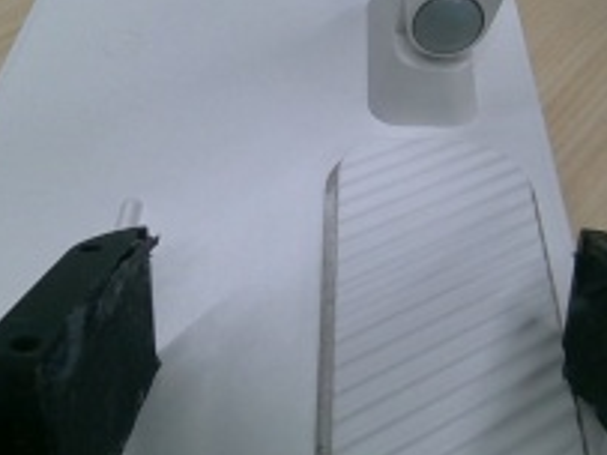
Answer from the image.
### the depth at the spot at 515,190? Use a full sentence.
From the viewpoint of this photo, the spot at 515,190 is 142 mm away.

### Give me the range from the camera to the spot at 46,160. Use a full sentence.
The camera is separated from the spot at 46,160 by 147 mm.

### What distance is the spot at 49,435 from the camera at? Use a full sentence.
The distance between the lens and the spot at 49,435 is 64 mm.

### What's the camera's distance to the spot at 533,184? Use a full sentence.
The spot at 533,184 is at a depth of 144 mm.

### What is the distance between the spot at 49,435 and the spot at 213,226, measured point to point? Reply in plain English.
Straight-line distance, the spot at 49,435 to the spot at 213,226: 75 mm.

